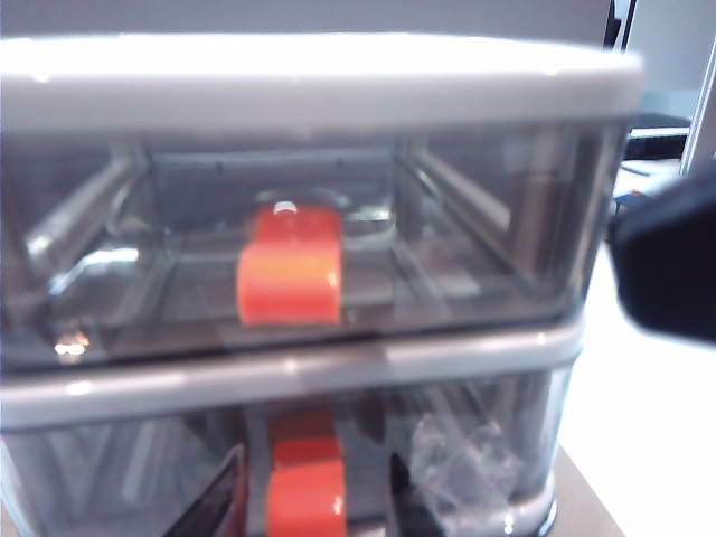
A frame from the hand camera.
depth of the spot at column 270, row 341
1) 10.1 cm
2) 16.0 cm
3) 25.5 cm
4) 6.3 cm
1) 10.1 cm
camera to the spot at column 559, row 307 distance pls
1) 20.7 cm
2) 37.1 cm
3) 11.5 cm
3) 11.5 cm
what's the gap in depth from the spot at column 582, row 163 to the spot at column 33, row 34
1) 18.6 cm
2) 35.3 cm
3) 5.1 cm
4) 9.8 cm
2) 35.3 cm
Tell me the distance between the spot at column 597, row 418 and the spot at column 2, row 245.
1) 25.8 cm
2) 38.9 cm
2) 38.9 cm
Check whether the distance from the camera to the spot at column 2, row 245 is below 18 cm.
1) No
2) Yes
2) Yes
Next, the distance between the spot at column 590, row 429 and the spot at column 582, row 163.
1) 32.0 cm
2) 47.8 cm
3) 71.6 cm
4) 21.4 cm
1) 32.0 cm
The spot at column 270, row 341 to the spot at column 559, row 307, how far?
1) 6.5 cm
2) 1.4 cm
3) 3.1 cm
4) 0.7 cm
1) 6.5 cm
How far does the camera sit from the spot at column 597, row 418?
1) 72.0 cm
2) 136.9 cm
3) 37.9 cm
3) 37.9 cm
